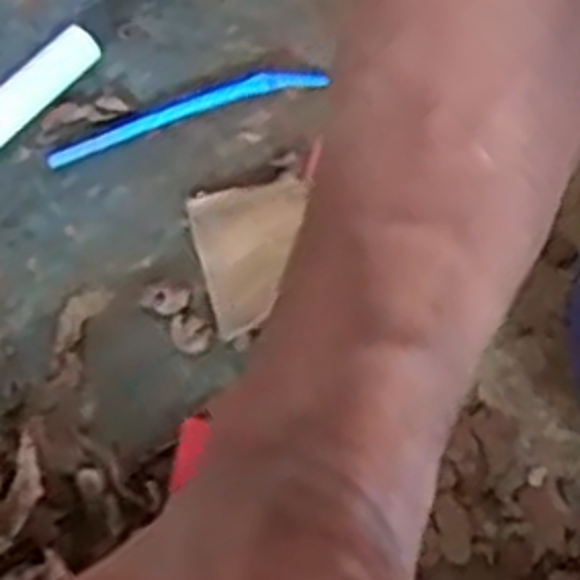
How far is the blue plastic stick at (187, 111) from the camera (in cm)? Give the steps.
Opposite edges: (47, 156), (323, 72)
True size: about 14.0 cm
Size in pixels = sqrt((323 - 47)^2 + (156 - 72)^2) = 288 px
Focal length: about 1240 px
Depth = focal length * true size / size in pixels = 1240 * 14.0 / 288 = 60.3 cm
